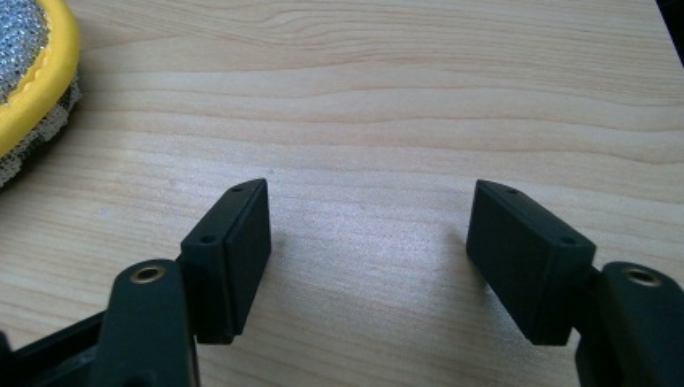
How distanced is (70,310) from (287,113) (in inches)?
3.63

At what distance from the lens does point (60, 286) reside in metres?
0.103

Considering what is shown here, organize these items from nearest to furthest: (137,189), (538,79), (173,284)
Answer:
(173,284) < (137,189) < (538,79)

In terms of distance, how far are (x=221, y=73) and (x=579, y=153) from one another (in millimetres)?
142

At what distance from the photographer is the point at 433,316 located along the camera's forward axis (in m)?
0.099

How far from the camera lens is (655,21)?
0.163 metres

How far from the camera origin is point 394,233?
0.112 m

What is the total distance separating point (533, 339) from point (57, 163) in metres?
0.154

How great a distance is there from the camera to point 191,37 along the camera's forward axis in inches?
6.04

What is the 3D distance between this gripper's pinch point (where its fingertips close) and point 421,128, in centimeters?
4.2

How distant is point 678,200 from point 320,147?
0.124 m

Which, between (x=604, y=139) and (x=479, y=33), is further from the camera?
(x=479, y=33)

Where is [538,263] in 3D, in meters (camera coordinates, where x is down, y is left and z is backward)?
(0.014, -0.038, -0.067)

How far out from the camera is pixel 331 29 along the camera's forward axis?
6.16 inches

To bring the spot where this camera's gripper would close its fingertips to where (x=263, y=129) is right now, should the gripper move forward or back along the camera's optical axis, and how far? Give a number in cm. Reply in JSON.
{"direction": "forward", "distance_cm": 1.8}

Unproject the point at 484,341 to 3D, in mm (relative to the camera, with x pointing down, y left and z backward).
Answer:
(41, -40, -96)

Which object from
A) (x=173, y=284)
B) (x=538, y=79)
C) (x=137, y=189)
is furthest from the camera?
(x=538, y=79)

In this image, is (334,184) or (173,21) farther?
(173,21)

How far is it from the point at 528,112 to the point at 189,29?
5.84 inches

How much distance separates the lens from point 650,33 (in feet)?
0.523

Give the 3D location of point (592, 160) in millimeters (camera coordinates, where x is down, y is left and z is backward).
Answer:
(-12, -91, -126)

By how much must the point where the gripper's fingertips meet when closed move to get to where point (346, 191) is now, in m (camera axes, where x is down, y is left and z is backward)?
(-0.007, 0.007, -0.006)

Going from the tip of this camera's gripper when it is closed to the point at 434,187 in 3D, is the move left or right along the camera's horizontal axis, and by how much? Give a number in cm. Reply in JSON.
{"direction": "right", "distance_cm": 2.3}

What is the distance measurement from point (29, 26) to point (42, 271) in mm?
84

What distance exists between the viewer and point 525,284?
7.1cm

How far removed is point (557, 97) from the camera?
14.0 centimetres

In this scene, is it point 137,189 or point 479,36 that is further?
point 479,36
